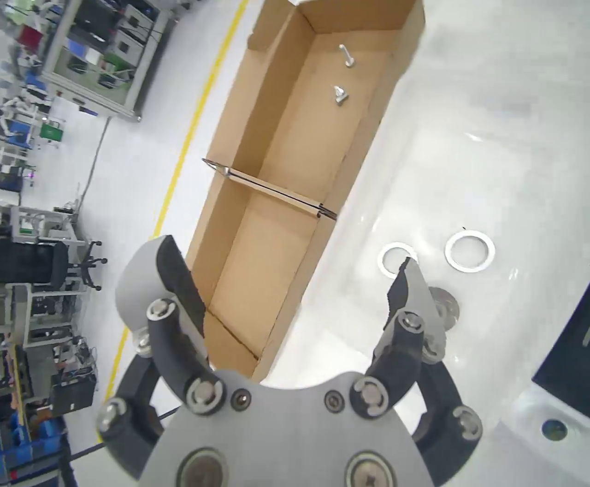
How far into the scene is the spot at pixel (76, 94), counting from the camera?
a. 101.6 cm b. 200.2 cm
b.
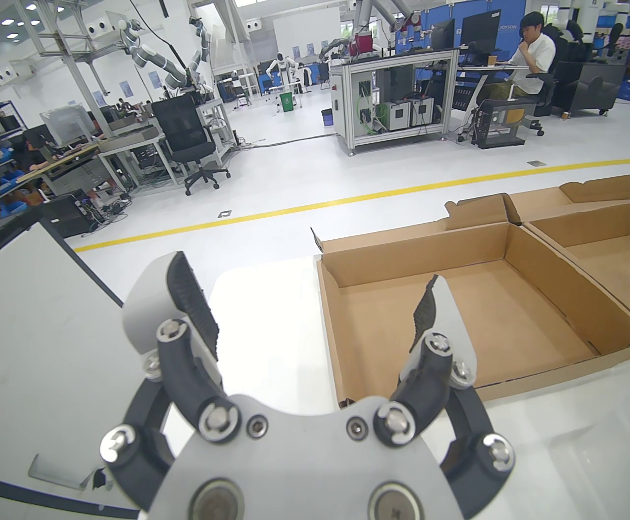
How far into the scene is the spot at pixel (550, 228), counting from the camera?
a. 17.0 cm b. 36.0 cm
b.
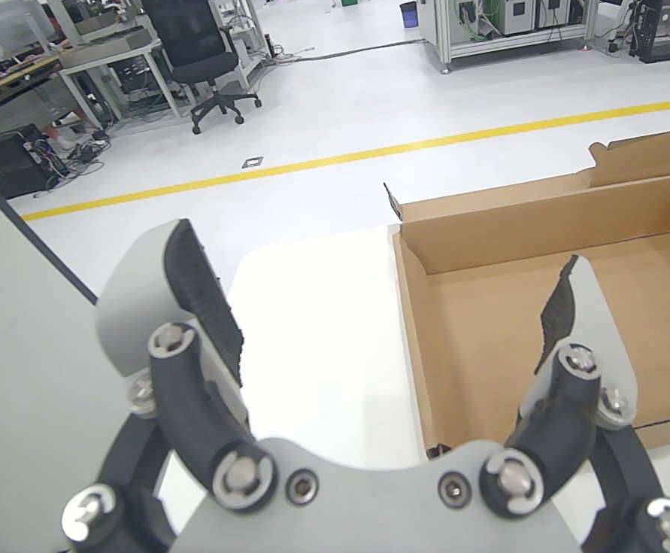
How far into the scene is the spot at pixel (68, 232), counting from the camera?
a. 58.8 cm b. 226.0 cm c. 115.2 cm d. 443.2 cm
b.
